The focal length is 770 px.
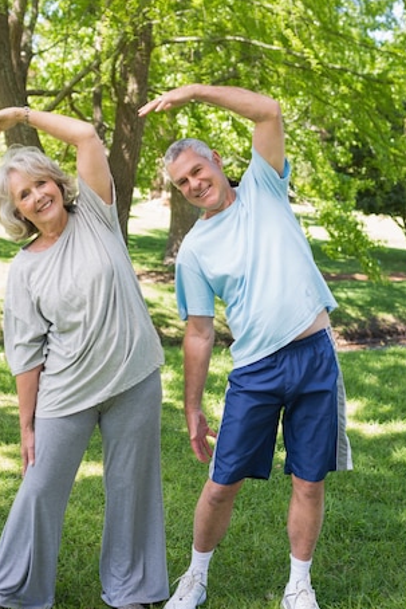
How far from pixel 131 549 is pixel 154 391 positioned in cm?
64

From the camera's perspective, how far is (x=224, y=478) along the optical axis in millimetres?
2981

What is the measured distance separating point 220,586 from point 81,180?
1805 millimetres

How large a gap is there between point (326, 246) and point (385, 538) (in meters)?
5.98

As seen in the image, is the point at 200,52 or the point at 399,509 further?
the point at 200,52

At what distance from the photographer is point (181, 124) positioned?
11072 millimetres

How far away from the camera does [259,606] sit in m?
3.16

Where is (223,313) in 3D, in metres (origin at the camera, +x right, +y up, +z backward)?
(0.28, -0.12, -10.85)

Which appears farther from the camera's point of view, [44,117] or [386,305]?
[386,305]

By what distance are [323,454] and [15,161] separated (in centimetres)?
159

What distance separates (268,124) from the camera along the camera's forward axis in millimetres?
2889

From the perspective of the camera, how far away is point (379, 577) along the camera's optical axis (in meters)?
3.43

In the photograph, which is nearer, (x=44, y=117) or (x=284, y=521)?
(x=44, y=117)

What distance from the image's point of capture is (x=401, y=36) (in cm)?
927

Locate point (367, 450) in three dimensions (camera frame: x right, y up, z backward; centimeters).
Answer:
(111, -98, -523)

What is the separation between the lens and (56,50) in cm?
1199

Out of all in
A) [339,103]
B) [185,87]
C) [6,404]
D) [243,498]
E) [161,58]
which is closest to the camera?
[185,87]

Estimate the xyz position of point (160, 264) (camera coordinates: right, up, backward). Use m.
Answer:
(-0.84, 0.78, -15.14)

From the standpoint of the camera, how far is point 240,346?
2.95 m

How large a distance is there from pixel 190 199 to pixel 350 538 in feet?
6.38

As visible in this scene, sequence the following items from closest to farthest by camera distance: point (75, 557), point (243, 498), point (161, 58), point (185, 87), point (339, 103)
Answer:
point (185, 87), point (75, 557), point (243, 498), point (339, 103), point (161, 58)

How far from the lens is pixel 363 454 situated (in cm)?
511

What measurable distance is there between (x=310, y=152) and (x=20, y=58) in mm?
4092
